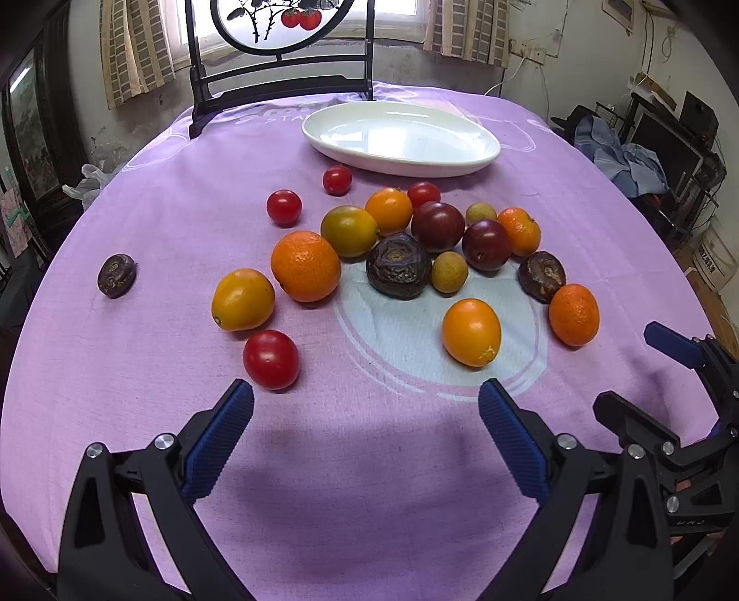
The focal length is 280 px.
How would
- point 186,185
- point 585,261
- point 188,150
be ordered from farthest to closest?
1. point 188,150
2. point 186,185
3. point 585,261

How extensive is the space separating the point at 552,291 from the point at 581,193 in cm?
25.8

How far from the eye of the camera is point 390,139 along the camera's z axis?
335 mm

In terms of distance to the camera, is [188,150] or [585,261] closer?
[585,261]

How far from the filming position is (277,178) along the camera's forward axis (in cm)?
27.7

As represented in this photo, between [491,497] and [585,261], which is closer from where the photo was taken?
[491,497]

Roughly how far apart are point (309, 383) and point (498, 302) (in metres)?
0.141

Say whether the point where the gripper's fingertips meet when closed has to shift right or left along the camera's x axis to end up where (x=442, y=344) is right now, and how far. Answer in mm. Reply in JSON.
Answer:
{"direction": "right", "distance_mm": 47}

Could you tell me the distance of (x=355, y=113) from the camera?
36.8 cm

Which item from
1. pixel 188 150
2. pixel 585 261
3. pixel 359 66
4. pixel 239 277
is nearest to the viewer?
pixel 239 277

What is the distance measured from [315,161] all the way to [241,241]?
0.148 metres

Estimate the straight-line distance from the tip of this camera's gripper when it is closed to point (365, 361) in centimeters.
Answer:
3.1

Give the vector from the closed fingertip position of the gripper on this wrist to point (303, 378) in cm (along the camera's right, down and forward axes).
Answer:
(-3.5, 0.7, 2.4)

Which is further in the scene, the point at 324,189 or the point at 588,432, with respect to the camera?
the point at 324,189

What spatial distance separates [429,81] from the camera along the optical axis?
34.98 inches

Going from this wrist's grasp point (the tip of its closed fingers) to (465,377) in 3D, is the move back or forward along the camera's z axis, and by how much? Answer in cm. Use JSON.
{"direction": "forward", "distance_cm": 2.5}

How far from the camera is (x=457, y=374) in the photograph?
0.157 metres

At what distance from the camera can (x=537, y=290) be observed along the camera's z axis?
0.186m

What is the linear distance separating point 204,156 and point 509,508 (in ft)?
1.613

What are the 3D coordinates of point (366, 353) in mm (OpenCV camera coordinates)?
(1, 29, 164)

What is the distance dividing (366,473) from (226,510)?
0.079 m

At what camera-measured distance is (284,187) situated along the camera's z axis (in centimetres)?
26.6

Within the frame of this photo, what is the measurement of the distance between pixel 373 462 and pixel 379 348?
2.61 inches

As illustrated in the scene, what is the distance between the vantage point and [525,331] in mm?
176

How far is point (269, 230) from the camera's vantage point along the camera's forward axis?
8.97 inches

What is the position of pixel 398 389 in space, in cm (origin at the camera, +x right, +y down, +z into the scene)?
(1.8, 4.7, 15.2)

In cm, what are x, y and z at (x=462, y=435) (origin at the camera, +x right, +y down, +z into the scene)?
(5.2, 7.0, 13.6)
